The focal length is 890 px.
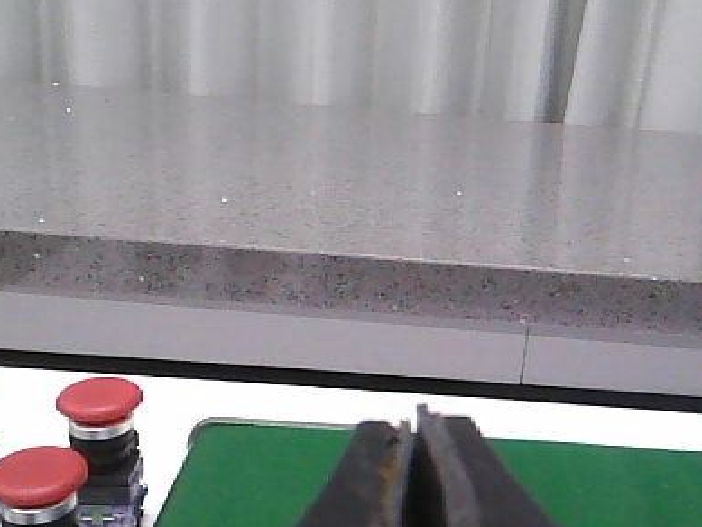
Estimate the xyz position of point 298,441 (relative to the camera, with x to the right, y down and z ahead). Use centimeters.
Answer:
(-2.3, 8.0, 40.0)

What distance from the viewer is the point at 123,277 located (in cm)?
59.5

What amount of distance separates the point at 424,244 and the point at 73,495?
0.31 m

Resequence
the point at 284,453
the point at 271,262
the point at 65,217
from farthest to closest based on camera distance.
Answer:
the point at 65,217, the point at 271,262, the point at 284,453

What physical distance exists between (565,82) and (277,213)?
500 millimetres

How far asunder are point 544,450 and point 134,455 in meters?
0.20

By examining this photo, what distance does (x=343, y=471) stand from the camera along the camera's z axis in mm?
96

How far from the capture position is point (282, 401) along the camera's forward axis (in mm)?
586

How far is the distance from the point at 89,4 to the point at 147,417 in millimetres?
649

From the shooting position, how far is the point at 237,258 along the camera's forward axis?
0.58 metres

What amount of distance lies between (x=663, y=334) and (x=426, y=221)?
18.7 centimetres

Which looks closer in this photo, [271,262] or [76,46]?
[271,262]

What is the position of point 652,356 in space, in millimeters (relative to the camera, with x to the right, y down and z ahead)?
(203, 63, 587)

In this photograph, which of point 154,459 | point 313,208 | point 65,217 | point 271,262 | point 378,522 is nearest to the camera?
point 378,522

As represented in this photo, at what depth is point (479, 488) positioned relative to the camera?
0.09 metres

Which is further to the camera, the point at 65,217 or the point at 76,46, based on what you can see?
the point at 76,46

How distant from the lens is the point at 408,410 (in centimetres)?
57.8

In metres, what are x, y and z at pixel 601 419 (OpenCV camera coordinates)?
(0.166, 0.103, 0.578)

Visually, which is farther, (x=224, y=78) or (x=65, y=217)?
(x=224, y=78)

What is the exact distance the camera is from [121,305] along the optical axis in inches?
23.78

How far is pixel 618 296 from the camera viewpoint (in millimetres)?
571

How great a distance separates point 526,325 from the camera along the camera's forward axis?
1.922 ft
